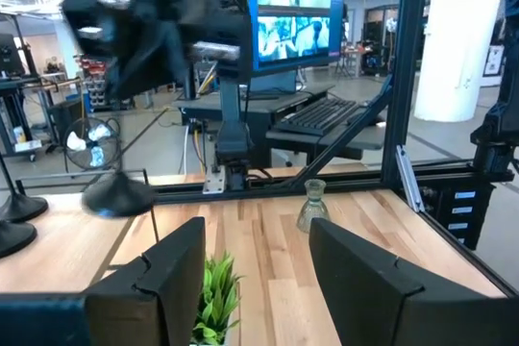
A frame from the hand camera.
Query: Estimate the vertical offset, in the gripper frame, from the end-effector axis to the plant. Use a full sentence.
Result: On the wrist cam picture, the plant is away from where the fingers aim, vertically, by 0.181 metres down.
Query: The gripper tips — how far from the short black holder at (x=23, y=208)? Use a full sentence.
Result: Measured from the fingertips, the short black holder at (x=23, y=208) is 0.420 metres away.
Query: How far left or right should I steer the arm to line up with the plant? Use a full sentence.
Result: The lateral move that lines the hand up with the plant is 0.023 metres to the left.
Query: Quick check: fingertips to the plant, along the approach axis, how far? Use a full sentence.
Result: The approach depth from the fingertips to the plant is about 0.164 metres.
